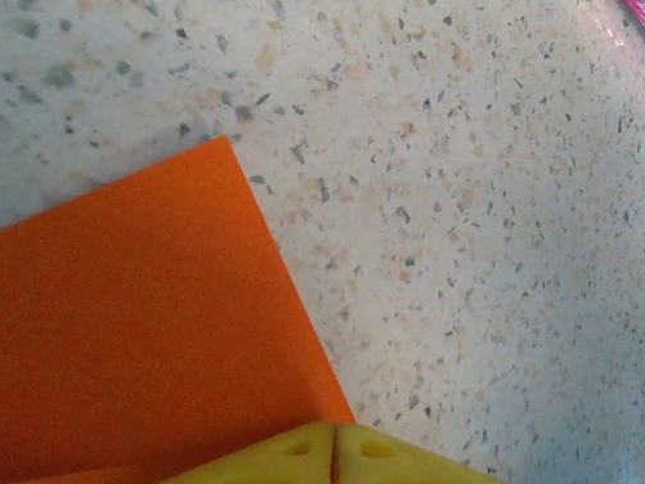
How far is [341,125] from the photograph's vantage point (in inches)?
4.03

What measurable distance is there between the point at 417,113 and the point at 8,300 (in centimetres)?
8.8

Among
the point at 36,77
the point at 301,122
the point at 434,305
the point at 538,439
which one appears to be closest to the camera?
the point at 36,77

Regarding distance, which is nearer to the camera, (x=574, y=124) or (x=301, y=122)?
(x=301, y=122)

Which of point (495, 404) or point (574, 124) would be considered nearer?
point (495, 404)

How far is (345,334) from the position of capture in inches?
3.99

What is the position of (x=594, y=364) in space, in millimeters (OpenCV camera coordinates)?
(90, 41, 162)

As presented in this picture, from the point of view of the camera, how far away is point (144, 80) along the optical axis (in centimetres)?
8.0

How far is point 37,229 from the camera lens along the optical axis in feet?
0.228

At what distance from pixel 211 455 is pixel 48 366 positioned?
0.030 m

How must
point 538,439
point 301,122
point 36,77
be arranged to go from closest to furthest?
point 36,77 < point 301,122 < point 538,439

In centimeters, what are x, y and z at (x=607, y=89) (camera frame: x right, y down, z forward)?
(9.6, -5.1, 16.9)

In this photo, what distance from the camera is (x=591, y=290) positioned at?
16.1 centimetres

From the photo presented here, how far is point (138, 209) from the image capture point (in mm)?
77

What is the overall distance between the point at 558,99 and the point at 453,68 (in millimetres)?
48

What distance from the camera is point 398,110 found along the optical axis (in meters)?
0.112

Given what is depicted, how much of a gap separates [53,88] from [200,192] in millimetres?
25

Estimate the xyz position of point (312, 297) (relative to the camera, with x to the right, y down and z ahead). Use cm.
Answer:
(-0.2, 1.1, 9.7)

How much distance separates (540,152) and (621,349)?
0.269 ft

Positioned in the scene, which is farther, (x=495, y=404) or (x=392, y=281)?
(x=495, y=404)

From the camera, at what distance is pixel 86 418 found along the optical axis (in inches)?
2.83

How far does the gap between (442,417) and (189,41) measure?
97 mm

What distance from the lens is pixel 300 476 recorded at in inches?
2.70
